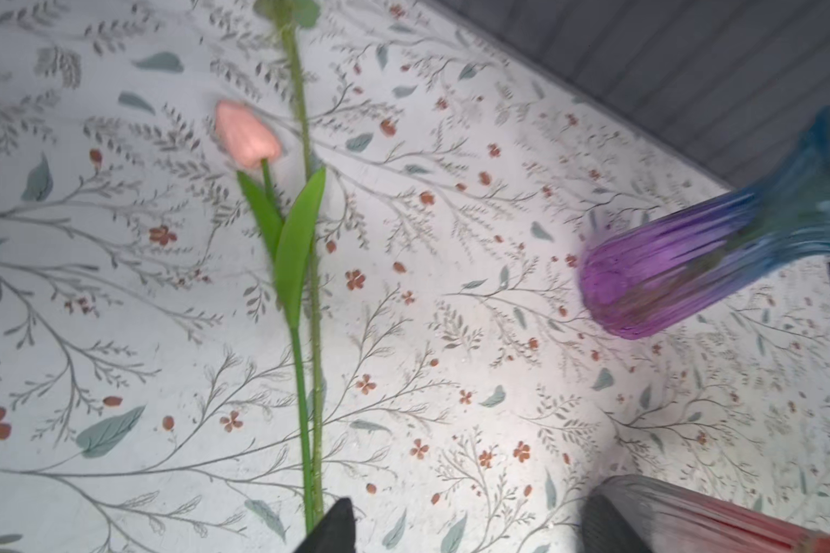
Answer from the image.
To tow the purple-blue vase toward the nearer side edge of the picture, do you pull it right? yes
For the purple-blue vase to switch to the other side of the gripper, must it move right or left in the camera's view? left
